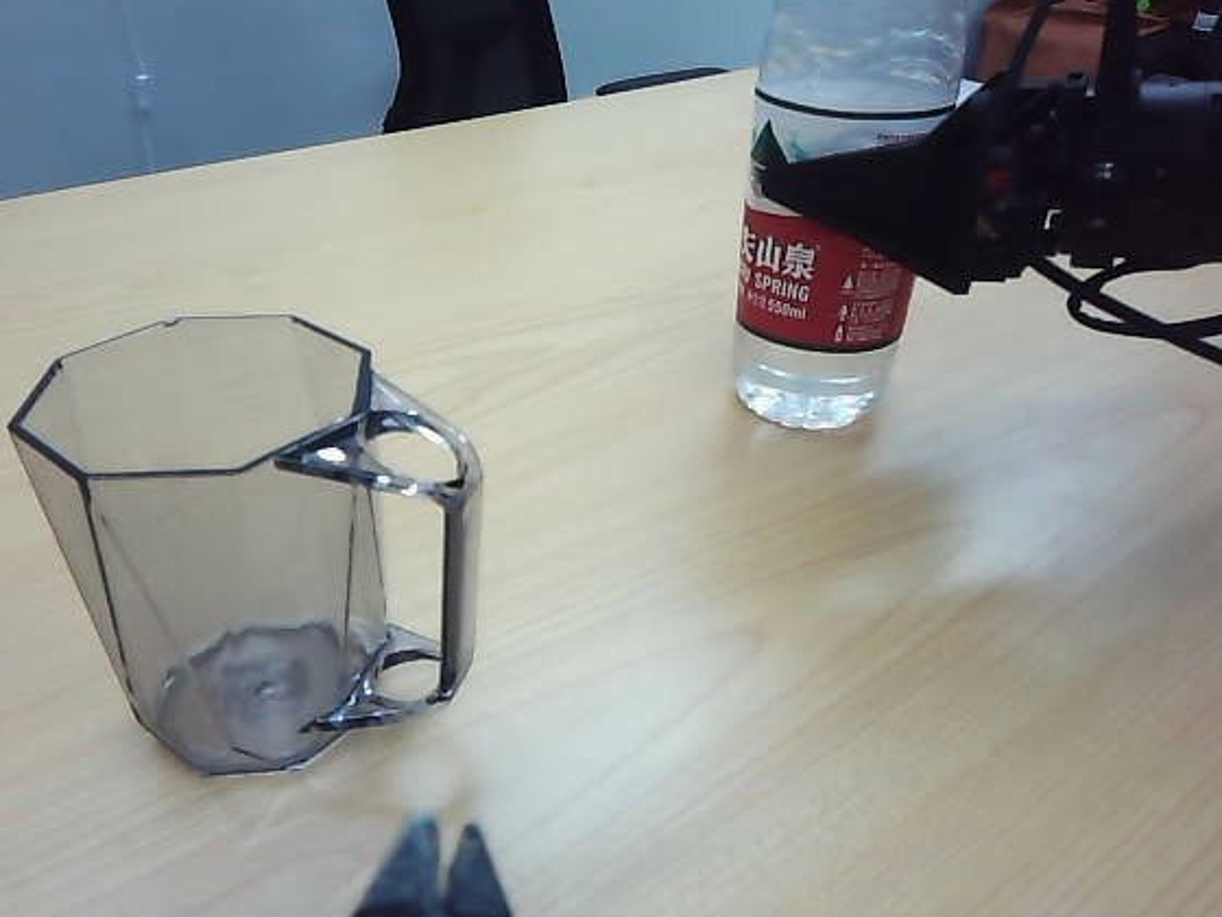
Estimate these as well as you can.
### If a cord tied at the lens exactly reached the bottle at column 819, row 287, would it be too short for the mug at column 243, row 549?
no

### If a cover slid in from the right edge of the image, would the mug at column 243, row 549 be hidden after or before the bottle at column 819, row 287?
after

### If a spotlight sweeping sideways lit the mug at column 243, row 549 first and then the bottle at column 819, row 287, which way was it moving, right or left?
right

### Suppose the image is rotated 180 degrees. Which of the mug at column 243, row 549 or the bottle at column 819, row 287 would end up nearer the top edge?
the mug

